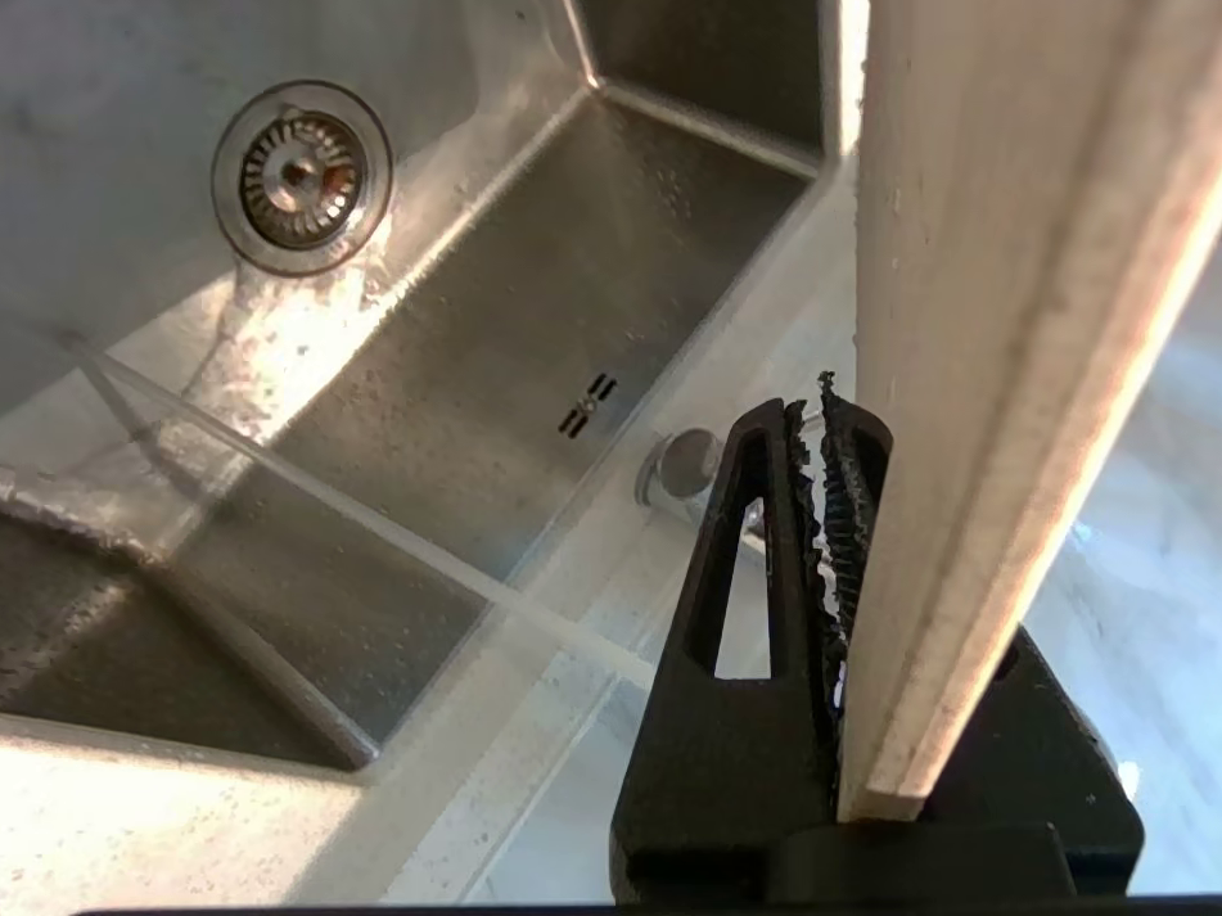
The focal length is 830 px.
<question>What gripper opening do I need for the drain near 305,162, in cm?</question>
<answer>Looks like 10.8cm.</answer>
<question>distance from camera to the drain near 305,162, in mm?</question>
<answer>Maybe 487mm.</answer>
